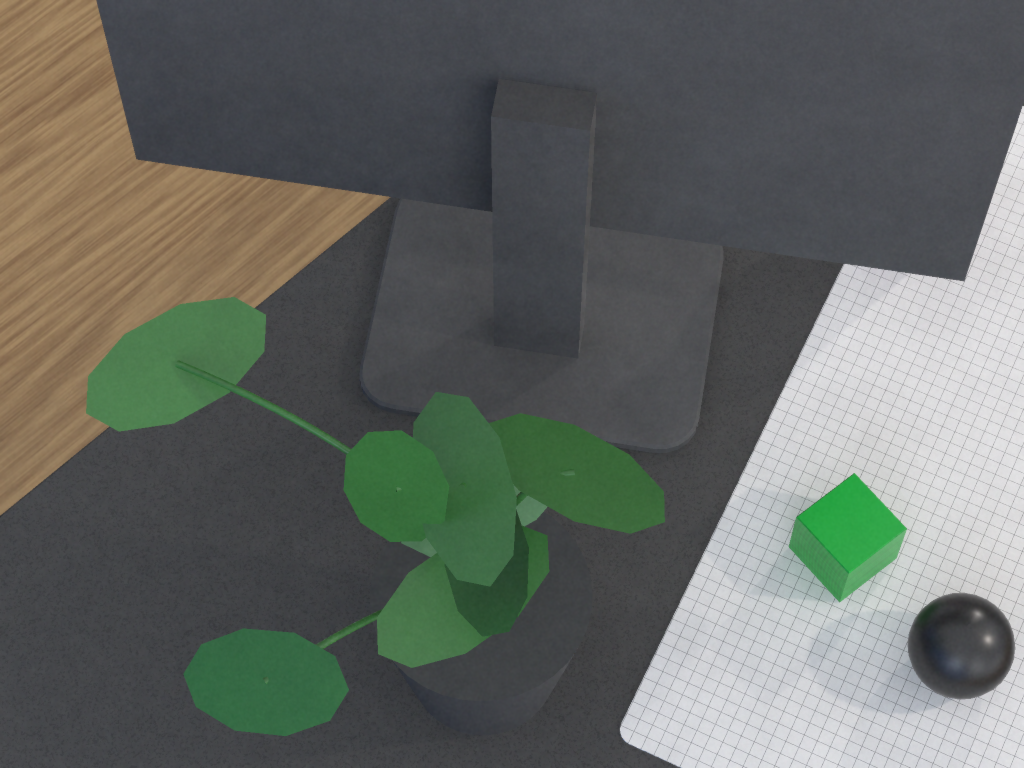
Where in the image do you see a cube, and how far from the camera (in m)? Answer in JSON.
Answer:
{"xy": [847, 537], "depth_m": 1.502}

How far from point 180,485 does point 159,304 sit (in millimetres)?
824

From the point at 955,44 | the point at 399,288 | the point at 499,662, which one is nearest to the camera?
the point at 955,44

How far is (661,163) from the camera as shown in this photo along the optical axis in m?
1.427

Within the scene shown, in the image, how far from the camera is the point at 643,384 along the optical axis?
1.592 m

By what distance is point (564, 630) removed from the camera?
4.610 ft

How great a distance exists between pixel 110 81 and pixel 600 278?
3.291ft

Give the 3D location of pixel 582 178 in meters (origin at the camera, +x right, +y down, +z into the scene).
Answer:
(0.040, -0.116, 1.405)

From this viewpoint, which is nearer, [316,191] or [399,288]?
[399,288]

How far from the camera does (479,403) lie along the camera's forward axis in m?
1.586

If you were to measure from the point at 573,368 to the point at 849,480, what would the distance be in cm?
19.7

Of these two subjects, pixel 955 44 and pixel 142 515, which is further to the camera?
pixel 142 515

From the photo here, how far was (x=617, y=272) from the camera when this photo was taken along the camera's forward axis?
5.346ft

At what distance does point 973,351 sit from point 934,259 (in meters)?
0.161

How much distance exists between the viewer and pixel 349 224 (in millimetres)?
2413

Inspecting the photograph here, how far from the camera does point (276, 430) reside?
1.589 metres

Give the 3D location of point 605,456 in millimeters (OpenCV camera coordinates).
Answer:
(48, 38, 1290)

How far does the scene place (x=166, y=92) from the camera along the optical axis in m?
1.450

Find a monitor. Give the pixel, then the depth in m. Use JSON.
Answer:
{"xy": [581, 148], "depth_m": 1.377}
